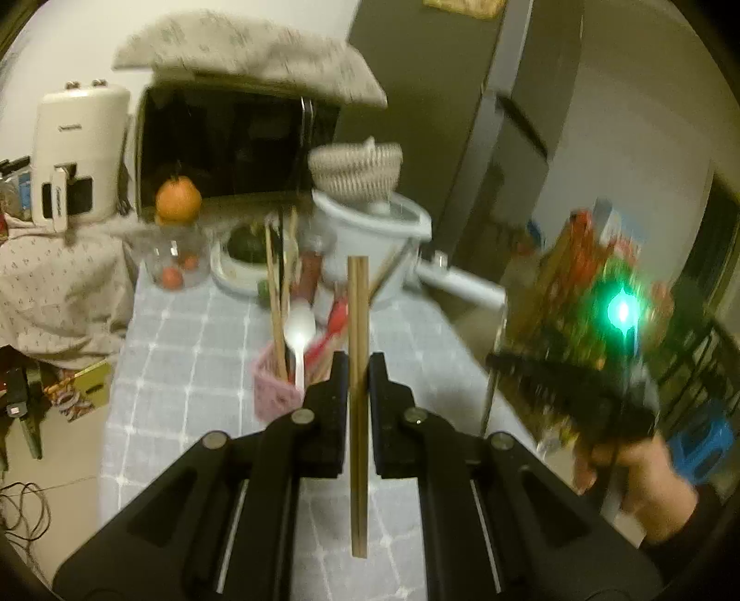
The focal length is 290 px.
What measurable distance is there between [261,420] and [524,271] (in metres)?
2.294

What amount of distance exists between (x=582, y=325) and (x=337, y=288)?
439 millimetres

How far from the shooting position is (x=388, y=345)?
1.577 ft

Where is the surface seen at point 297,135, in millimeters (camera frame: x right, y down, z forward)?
(-131, -336, 541)

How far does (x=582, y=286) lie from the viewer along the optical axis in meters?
0.457

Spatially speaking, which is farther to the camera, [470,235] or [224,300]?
[470,235]

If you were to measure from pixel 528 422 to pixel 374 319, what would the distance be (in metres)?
0.458

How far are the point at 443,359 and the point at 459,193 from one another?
0.386 meters

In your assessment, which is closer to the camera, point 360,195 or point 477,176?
point 360,195

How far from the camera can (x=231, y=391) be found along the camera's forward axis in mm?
326

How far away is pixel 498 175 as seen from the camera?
24.31 inches

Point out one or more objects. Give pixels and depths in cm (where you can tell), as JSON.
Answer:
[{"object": "wooden chopstick", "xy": [357, 324], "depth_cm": 11.7}, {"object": "red spoon", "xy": [336, 317], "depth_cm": 30.0}, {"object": "glass jar", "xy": [174, 259]}, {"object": "pink holder", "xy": [273, 398], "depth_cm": 27.0}, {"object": "white spoon", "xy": [299, 331], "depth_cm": 30.1}]

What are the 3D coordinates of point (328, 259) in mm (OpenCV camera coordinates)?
(-44, -47, 428)

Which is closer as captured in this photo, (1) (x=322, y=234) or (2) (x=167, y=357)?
(2) (x=167, y=357)

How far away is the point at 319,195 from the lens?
1.605ft

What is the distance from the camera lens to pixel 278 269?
0.287 meters

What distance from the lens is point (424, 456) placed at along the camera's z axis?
63 millimetres

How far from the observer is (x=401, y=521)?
0.771 ft
